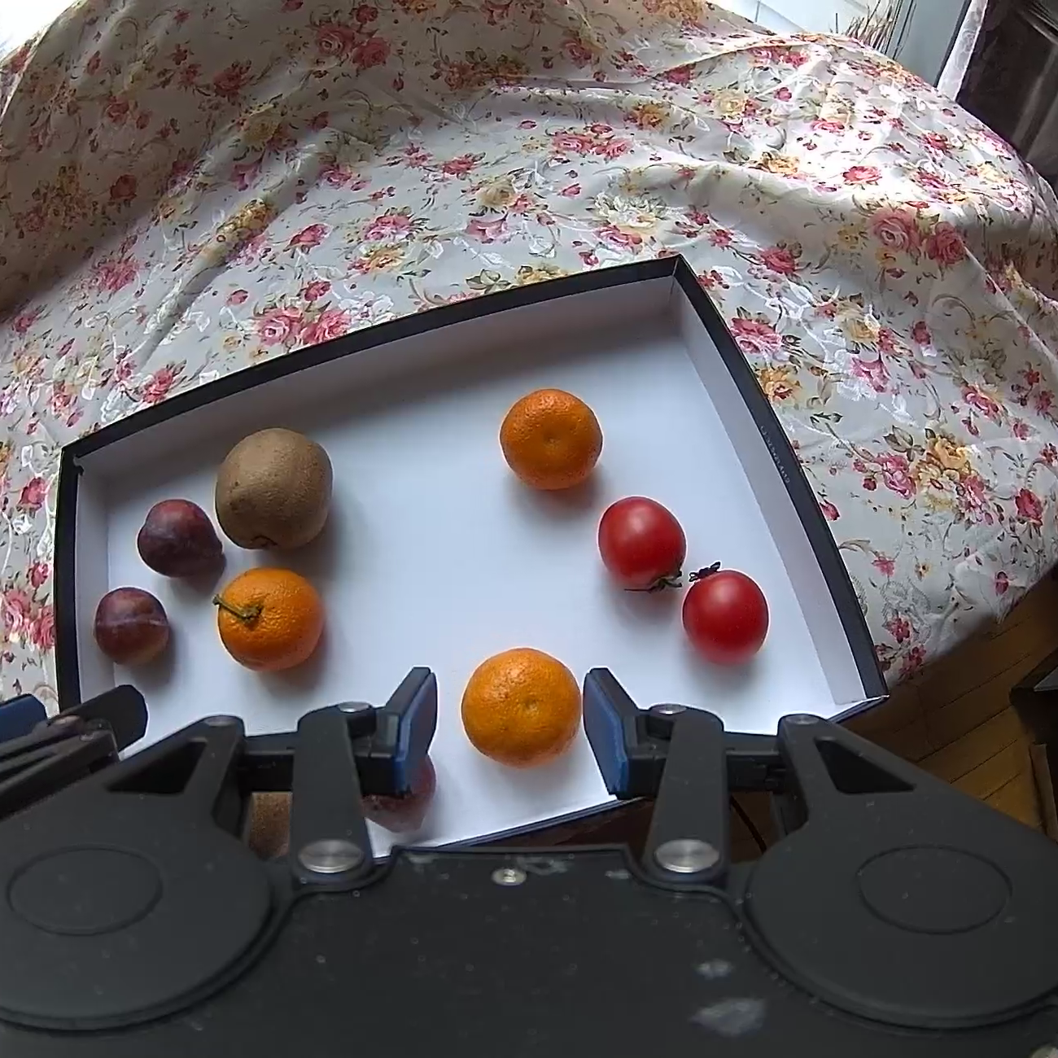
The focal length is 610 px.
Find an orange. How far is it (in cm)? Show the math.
Location: (521, 706)
Edges: (468, 681), (575, 734)
Size in pixels = sqrt((575 - 468)^2 + (734 - 681)^2) = 119 px
Physical size ≈ 4.2 cm
Distance = focal length * physical size / size in pixels = 610 * 4.2 / 119 = 21.5 cm
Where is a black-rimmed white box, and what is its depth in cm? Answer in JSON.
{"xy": [439, 563], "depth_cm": 25.5}
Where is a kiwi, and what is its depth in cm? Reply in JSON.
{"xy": [277, 479], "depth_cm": 22.6}
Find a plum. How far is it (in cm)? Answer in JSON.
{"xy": [177, 541], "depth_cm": 23.8}
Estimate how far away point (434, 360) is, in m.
0.282
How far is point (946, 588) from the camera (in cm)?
24.3
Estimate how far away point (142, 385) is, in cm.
30.6
